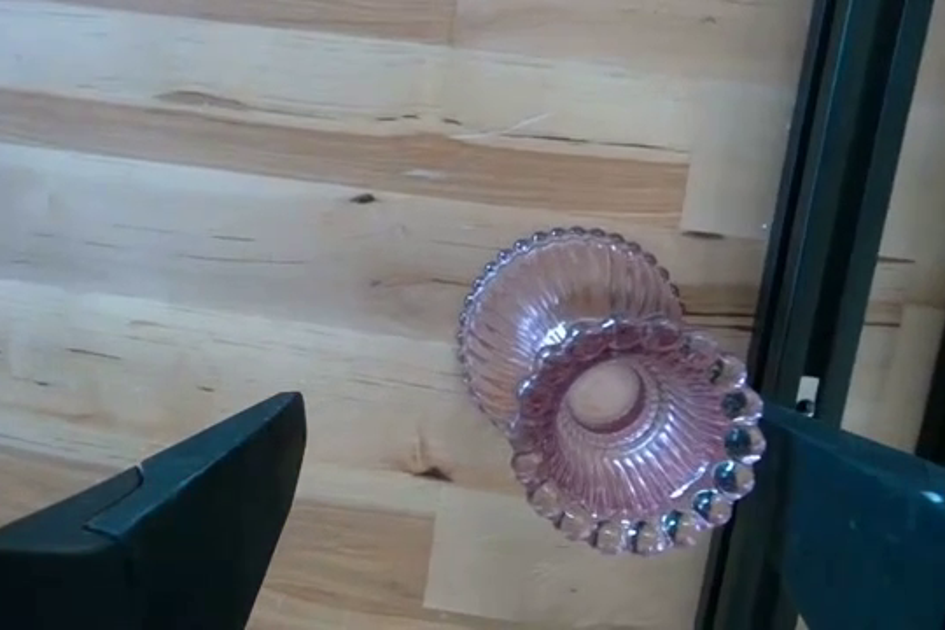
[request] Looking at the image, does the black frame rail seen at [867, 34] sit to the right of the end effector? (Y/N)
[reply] Y.
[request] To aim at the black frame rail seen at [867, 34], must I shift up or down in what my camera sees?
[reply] Up.
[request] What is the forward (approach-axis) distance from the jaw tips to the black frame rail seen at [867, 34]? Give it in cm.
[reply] About 6.0 centimetres.
